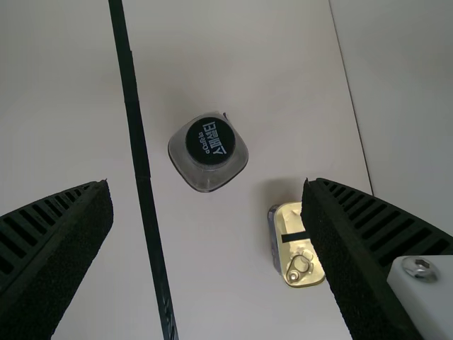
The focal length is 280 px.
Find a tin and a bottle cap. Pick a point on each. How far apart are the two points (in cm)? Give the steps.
Tin: at (293, 244), depth ≈ 33.2 cm
Bottle cap: at (210, 141), depth ≈ 21.3 cm
Gap in the image plane ≈ 14.4 cm
Depth gap = 33.2 - 21.3 = 11.9 cm
Straight-line distance = √(gap in the image plane² + depth gap²) = √(14.4² + 11.9²) = 18.7 cm
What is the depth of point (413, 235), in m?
0.075
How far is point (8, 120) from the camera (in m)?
0.357
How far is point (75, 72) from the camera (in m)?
0.371
